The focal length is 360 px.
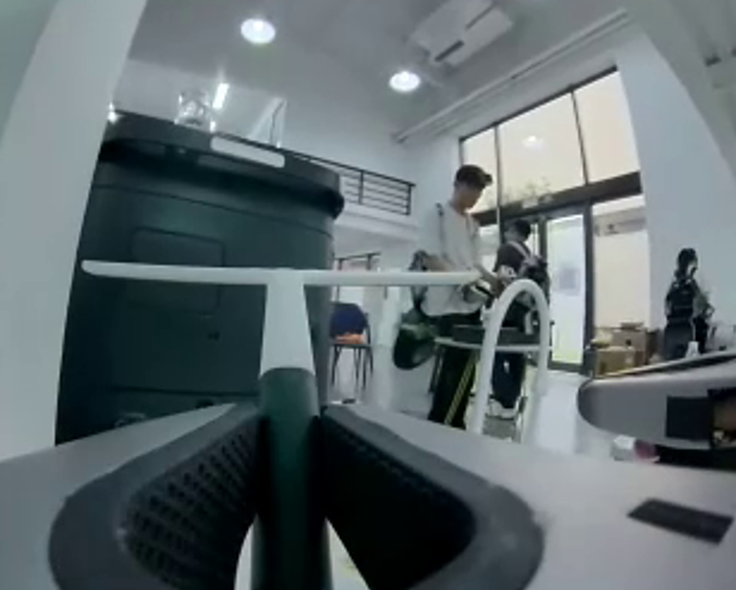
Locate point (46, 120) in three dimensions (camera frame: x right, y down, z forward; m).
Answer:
(-0.203, -0.107, 0.155)

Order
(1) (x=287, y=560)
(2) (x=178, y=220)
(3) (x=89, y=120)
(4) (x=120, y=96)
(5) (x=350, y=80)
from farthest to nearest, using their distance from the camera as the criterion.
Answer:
(5) (x=350, y=80), (4) (x=120, y=96), (2) (x=178, y=220), (3) (x=89, y=120), (1) (x=287, y=560)

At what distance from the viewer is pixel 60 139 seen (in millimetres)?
188

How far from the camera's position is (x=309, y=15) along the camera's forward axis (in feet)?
15.025

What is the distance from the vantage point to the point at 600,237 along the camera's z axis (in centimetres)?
514.7

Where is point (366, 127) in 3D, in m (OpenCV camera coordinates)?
(0.069, -3.272, 6.672)

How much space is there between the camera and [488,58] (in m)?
5.374

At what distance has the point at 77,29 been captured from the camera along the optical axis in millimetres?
151

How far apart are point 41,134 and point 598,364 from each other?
5.054 metres

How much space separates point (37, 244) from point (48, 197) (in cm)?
3.8

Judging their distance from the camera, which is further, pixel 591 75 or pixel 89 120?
pixel 591 75

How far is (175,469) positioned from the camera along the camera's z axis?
68mm

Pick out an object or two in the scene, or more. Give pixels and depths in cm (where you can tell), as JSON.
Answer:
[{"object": "white crossbar blade", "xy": [268, 275]}, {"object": "dark green handle", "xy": [285, 447], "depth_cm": 10.8}]

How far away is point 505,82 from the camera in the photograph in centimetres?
539.1

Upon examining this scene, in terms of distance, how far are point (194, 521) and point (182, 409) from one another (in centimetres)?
52.0

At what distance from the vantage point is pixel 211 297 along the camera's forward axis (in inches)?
21.23

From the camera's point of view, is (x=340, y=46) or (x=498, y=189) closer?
(x=340, y=46)

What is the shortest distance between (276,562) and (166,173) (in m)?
0.556
